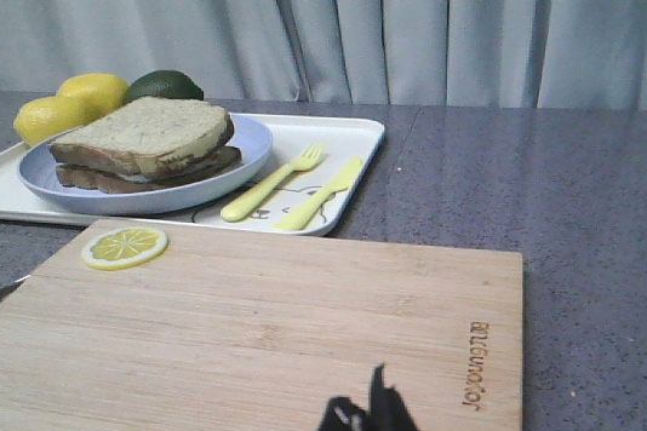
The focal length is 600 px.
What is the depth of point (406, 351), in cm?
32.5
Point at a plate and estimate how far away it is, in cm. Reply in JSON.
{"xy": [252, 138], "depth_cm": 61.4}
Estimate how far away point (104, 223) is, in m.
0.47
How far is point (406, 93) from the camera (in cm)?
74.6
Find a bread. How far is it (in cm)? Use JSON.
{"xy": [153, 138], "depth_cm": 49.3}
